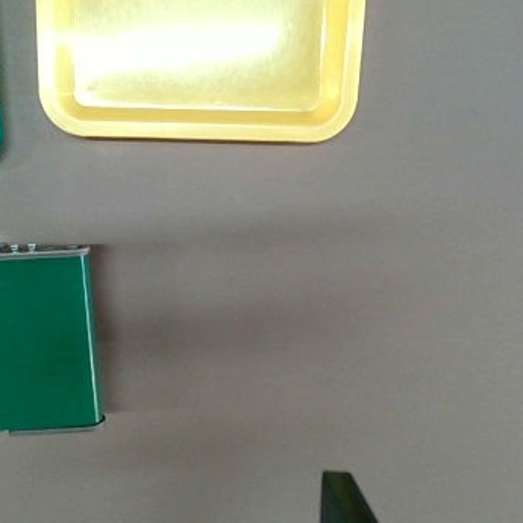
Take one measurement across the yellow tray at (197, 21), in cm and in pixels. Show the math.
True size ≈ 26.4 cm
Edges: (38, 23), (363, 23)
Size in pixels = 363 - 38 = 325 px
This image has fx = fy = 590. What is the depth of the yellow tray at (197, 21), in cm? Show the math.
Depth = focal length × true size / size in pixels = 590 × 26.4 / 325 = 47.9 cm
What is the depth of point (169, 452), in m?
0.594
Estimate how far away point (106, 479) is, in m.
0.598
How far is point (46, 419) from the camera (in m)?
0.504
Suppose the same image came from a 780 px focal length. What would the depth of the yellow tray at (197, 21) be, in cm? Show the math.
Depth = focal length × true size / size in pixels = 780 × 26.4 / 325 = 63.4 cm
